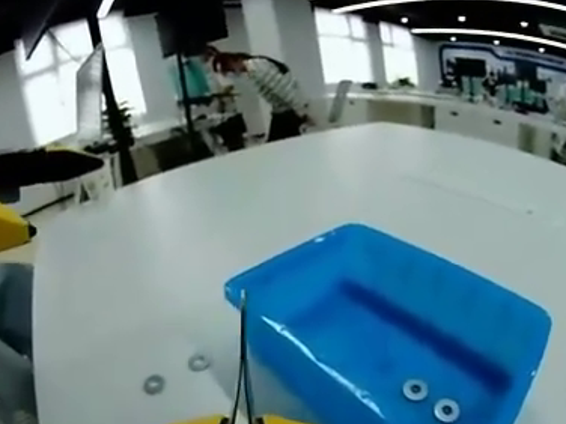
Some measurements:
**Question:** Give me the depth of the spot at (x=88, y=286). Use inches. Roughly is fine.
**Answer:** 11 inches.

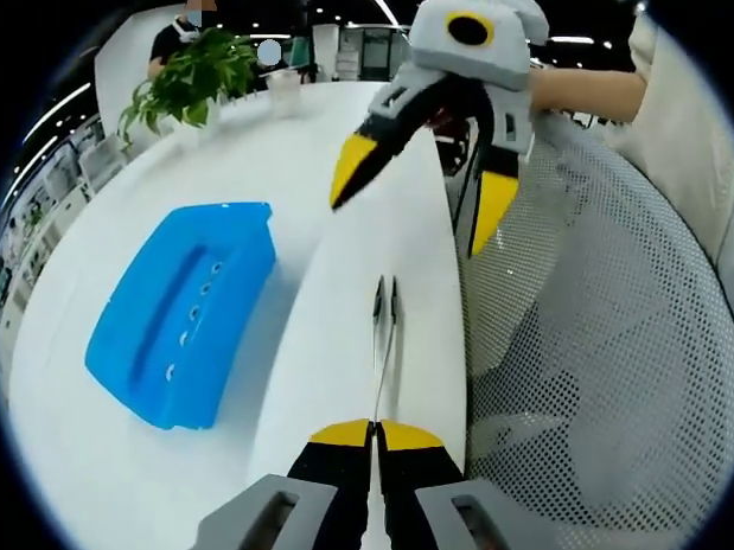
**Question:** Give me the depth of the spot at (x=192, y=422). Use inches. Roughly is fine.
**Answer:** 4 inches.

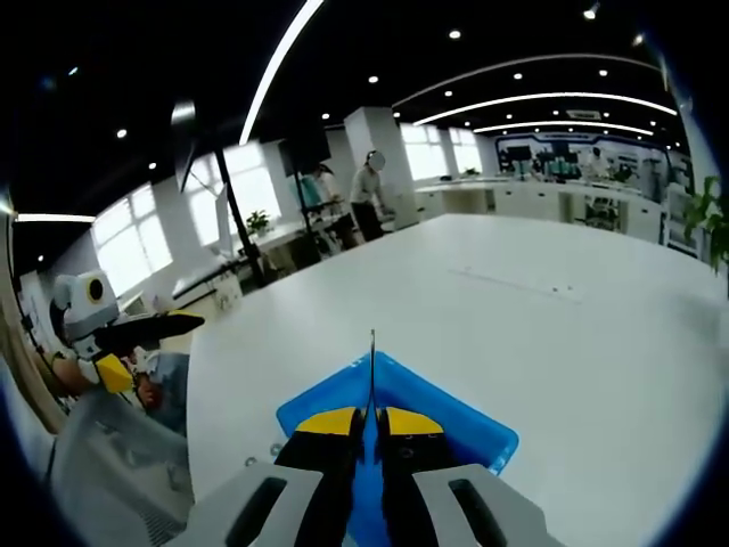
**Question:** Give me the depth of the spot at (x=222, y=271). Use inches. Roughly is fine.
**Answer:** 25 inches.

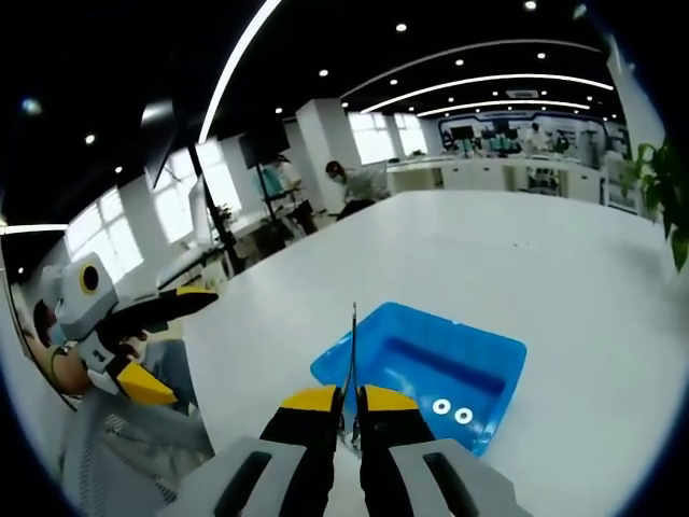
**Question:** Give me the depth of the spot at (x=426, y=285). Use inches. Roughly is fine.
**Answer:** 14 inches.

